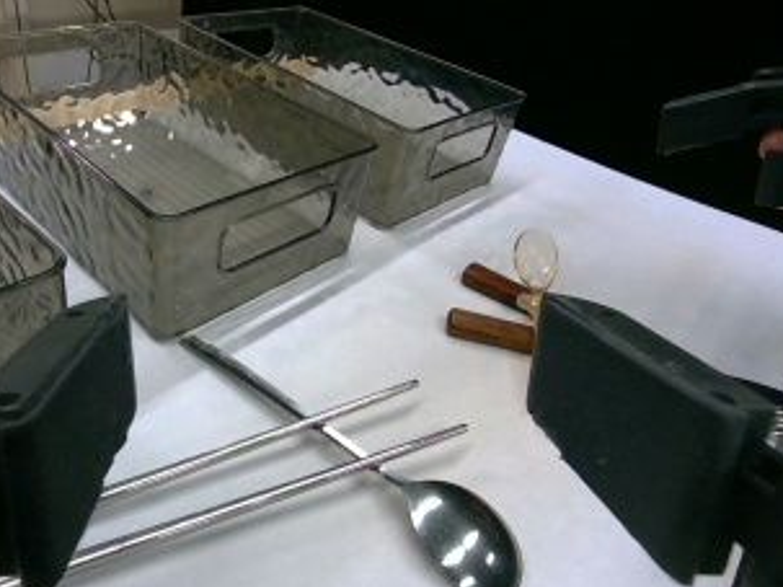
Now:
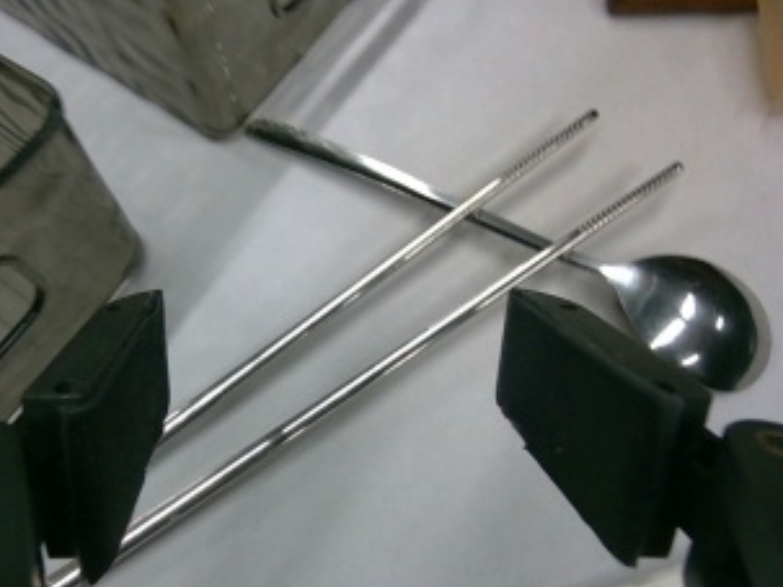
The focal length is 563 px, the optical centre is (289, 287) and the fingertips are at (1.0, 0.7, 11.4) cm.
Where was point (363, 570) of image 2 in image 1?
out of view
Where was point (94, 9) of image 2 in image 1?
[107, 237]
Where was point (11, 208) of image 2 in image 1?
[1, 312]
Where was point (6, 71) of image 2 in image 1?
[41, 241]
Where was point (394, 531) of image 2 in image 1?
out of view
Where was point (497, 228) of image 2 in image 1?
[338, 442]
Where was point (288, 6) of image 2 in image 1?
[228, 269]
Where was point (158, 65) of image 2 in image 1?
[135, 280]
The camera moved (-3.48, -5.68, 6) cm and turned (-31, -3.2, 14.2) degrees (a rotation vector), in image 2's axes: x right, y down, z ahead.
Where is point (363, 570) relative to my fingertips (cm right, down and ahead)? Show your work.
Same point in image 1: out of view, so can't triangulate
Depth by eye ≈ 15.7 cm
Right of the camera = (x − centre x) × depth ÷ focal length = (363 − 289) × 15.7 ÷ 563 = 2.1 cm
Down from the camera = (y − centre y) × depth ÷ focal length = (570 − 287) × 15.7 ÷ 563 = 7.9 cm
Offset = (right, down, depth) − fingertips = (2.1, 7.9, 15.7) − (1.0, 0.7, 11.4) = (1.1, 7.2, 4.3) cm
Would closing now pinch that exact spot? no
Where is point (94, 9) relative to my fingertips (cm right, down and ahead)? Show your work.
Same point in image 1: (107, 237)
Lens distortion: small
Without the rotation = (107, 237) rotated by (31, 3.2, -14.2) degrees = (59, -57)
Parallax in y = -57 − 9 = -66 px
Pixels from centre = -57 − 287 = -344 px
Depth = (focal length × move down − pixels from centre × move ahead) ÷ parallax = (563 × (-5.68) − (-344) × 6) ÷ (-66) = (-3197.84 − (-2064)) ÷ (-66) = -1133.84 ÷ (-66) = 17.2 cm
Right of the camera = (x − centre x) × depth ÷ focal length = (94 − 289) × 17.2 ÷ 563 = -6.0 cm
Down from the camera = (y − centre y) × depth ÷ focal length = (9 − 287) × 17.2 ÷ 563 = -8.5 cm
Offset = (right, down, depth) − fingertips = (-6.0, -8.5, 17.2) − (1.0, 0.7, 11.4) = (-7.0, -9.2, 5.8) cm
Would closing now pinch that exact spot? no
